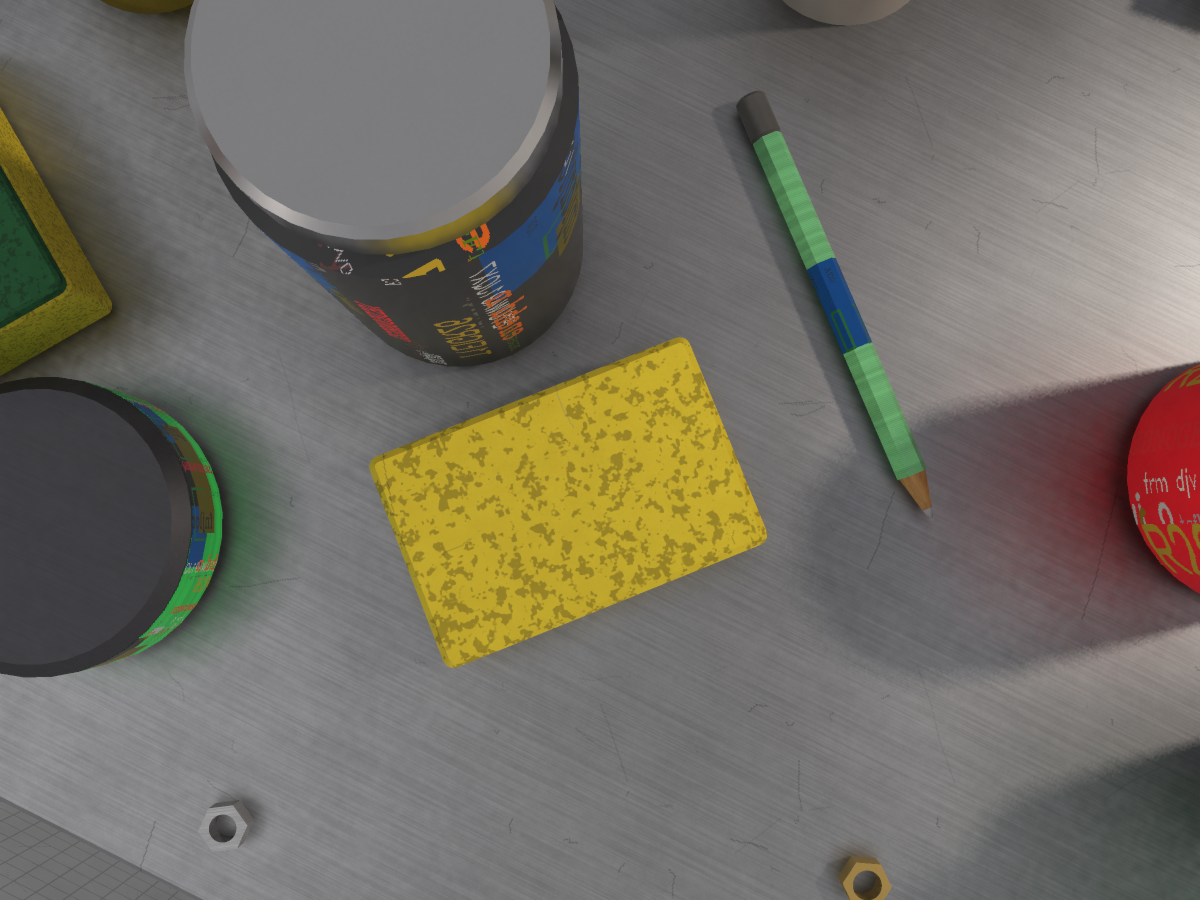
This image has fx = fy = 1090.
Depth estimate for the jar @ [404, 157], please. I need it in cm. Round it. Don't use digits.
twenty centimetres
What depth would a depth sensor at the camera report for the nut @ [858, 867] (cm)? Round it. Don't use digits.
thirty-three centimetres
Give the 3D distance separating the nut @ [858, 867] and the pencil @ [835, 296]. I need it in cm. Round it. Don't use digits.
seventeen centimetres
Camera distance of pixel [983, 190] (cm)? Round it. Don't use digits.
thirty-five centimetres
